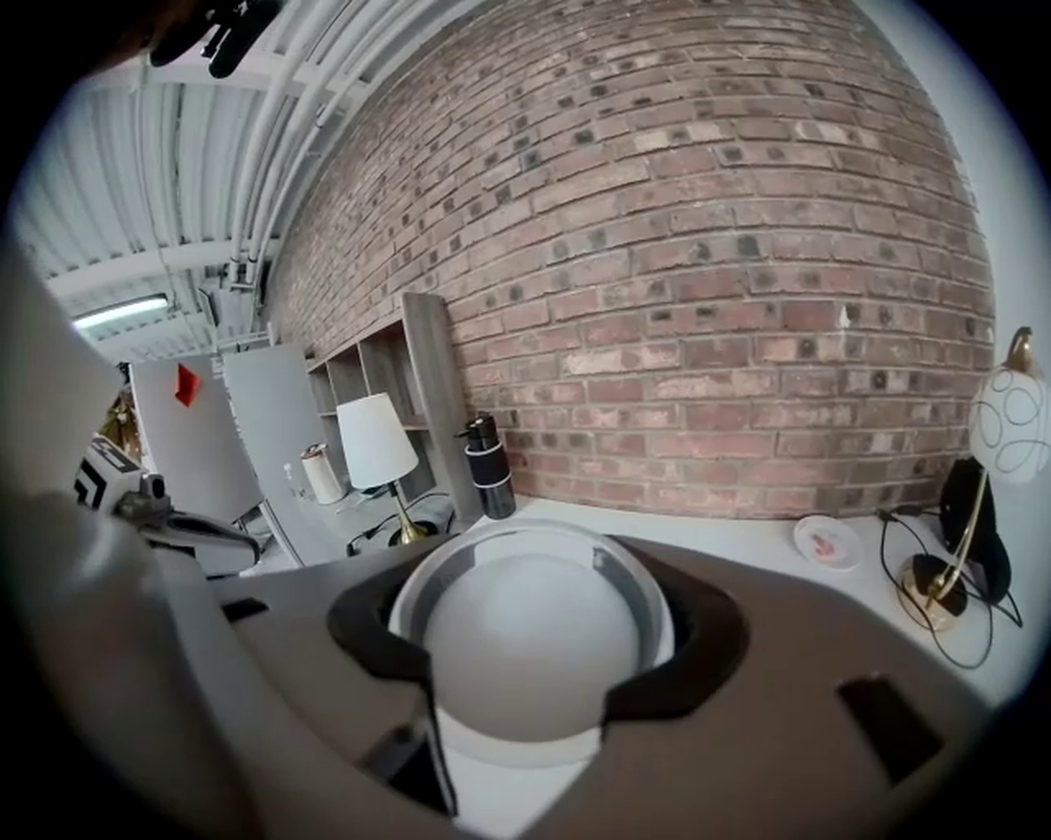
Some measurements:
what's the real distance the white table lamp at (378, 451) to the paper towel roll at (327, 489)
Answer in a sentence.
That's roughly 64.3 cm.
